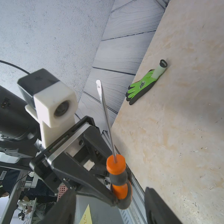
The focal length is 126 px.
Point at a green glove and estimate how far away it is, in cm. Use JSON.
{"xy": [144, 85], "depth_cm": 53.1}
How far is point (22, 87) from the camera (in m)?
0.107
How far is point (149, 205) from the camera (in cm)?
8.2
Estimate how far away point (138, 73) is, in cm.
64.0
